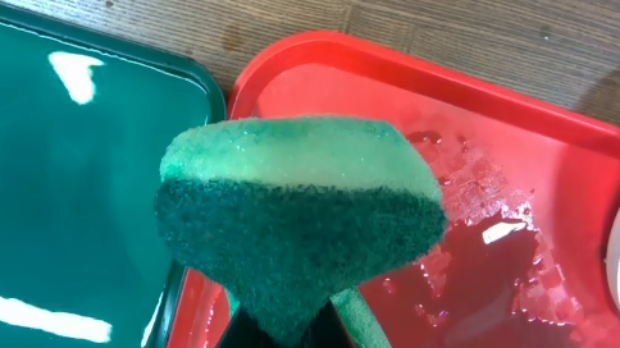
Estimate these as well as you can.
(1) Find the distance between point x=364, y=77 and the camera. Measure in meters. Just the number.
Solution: 0.220
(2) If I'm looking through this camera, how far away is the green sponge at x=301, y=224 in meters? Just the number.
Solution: 0.068
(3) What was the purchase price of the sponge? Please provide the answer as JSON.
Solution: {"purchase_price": null, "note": "The price cannot be determined from the photo."}
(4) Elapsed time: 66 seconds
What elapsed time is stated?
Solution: 66 seconds
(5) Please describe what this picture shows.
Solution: A green sponge is held by a gripper above a wet red tray, with a dark green tray beside it on a wood-grain surface.
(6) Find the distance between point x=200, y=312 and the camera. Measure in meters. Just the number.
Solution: 0.228
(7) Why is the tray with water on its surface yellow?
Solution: The wet tray is red, not yellow.
